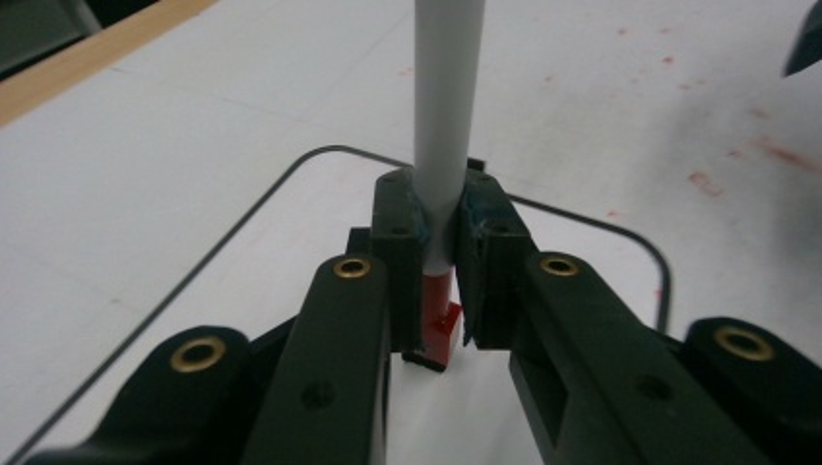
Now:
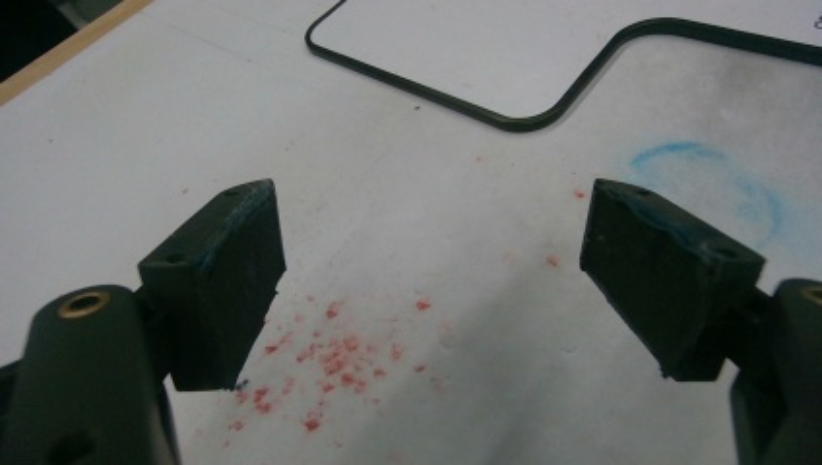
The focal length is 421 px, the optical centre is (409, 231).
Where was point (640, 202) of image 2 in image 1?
on the gripper
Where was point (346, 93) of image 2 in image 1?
out of view
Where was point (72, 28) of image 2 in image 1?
out of view
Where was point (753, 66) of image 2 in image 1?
out of view
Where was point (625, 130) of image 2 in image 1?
out of view
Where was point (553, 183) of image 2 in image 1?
out of view
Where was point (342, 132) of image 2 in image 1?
out of view
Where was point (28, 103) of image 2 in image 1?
out of view
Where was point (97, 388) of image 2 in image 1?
on the gripper
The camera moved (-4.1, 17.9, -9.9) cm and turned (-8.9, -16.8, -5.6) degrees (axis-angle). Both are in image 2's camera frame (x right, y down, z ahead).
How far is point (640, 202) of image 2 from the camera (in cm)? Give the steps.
In image 1: it moves with the camera, so can't triangulate
Depth by eye ≈ 8.8 cm
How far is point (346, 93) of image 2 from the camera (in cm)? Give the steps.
In image 1: out of view, so can't triangulate
Depth by eye ≈ 21.1 cm
